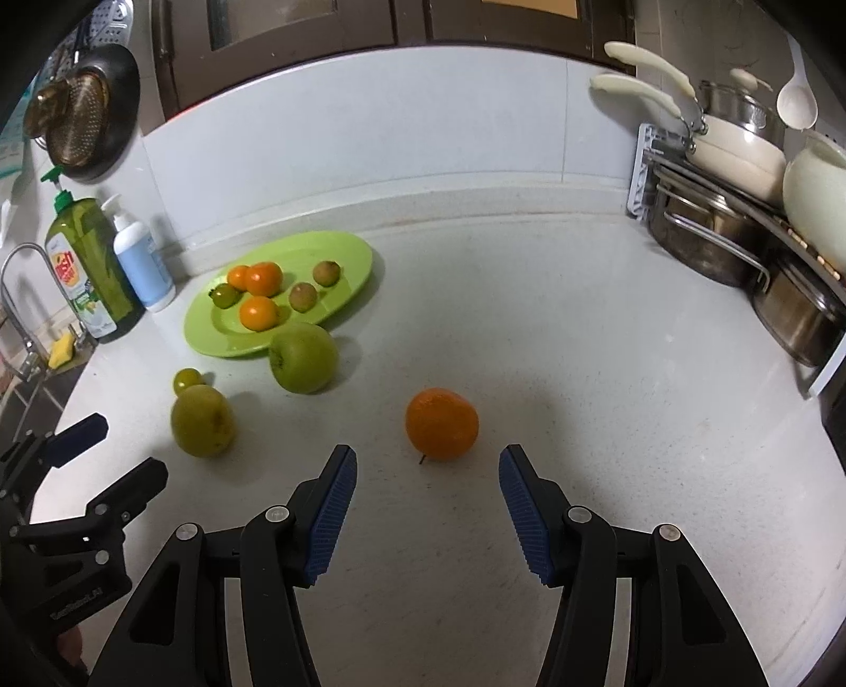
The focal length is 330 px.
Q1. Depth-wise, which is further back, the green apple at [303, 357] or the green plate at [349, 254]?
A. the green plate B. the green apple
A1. A.

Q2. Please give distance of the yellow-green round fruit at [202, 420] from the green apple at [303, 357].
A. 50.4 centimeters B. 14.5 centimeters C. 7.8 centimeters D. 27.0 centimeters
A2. C.

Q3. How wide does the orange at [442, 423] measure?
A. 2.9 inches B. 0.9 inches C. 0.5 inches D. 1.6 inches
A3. D.

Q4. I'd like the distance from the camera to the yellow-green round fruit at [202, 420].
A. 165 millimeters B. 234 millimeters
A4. A.

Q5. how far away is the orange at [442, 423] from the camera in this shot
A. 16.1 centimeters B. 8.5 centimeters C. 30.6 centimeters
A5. A.

